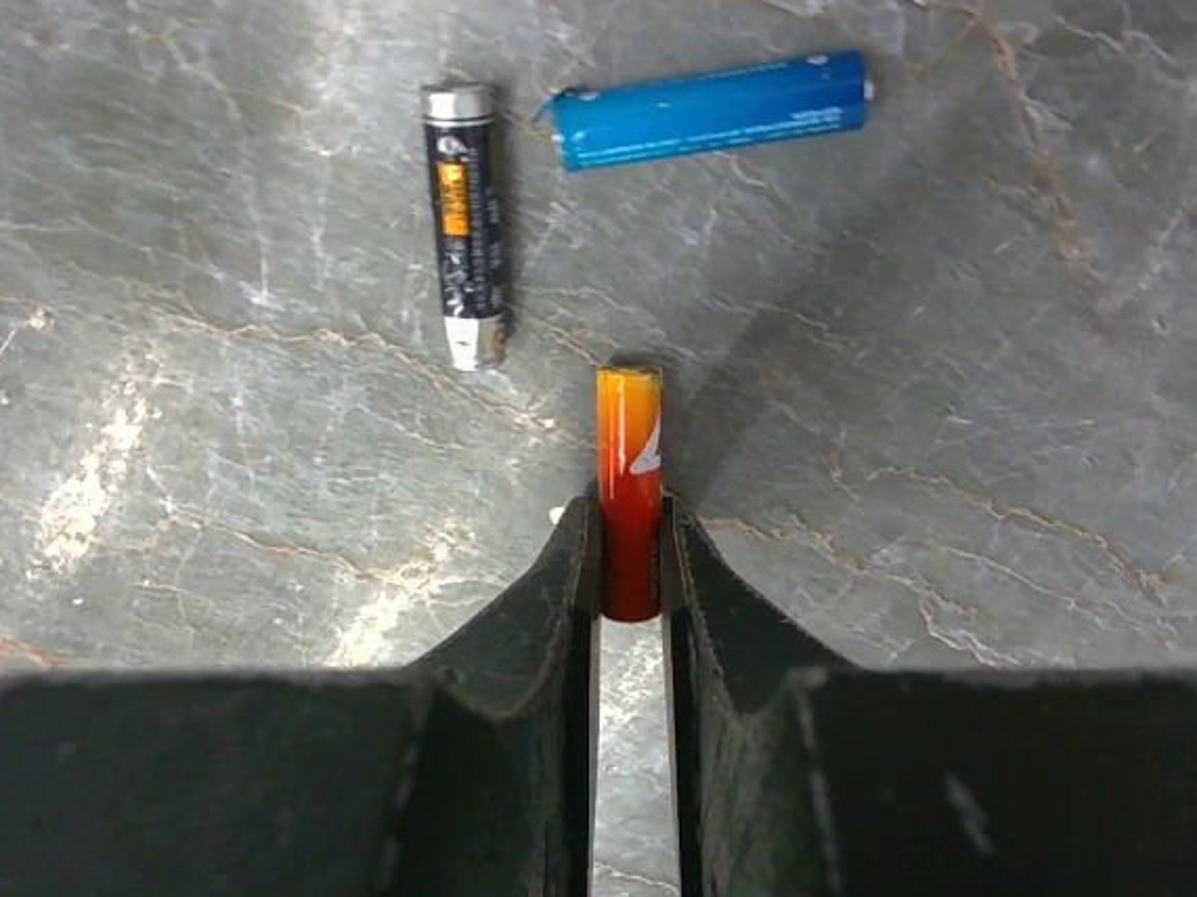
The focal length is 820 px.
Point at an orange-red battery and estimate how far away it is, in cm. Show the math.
Pixel: (629, 483)
Edges: (628, 367), (628, 621)
Span in the image = 621 − 367 = 254 px
Real span ≈ 4.4 cm
Depth = focal length × real span ÷ span in the image = 820 × 4.4 ÷ 254 = 14.2 cm
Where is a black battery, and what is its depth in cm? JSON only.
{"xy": [460, 223], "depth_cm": 11.8}
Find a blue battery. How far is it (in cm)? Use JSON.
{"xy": [709, 107], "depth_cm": 10.9}
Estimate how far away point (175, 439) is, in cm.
15.1
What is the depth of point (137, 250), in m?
0.133
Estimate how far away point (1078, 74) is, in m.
0.112
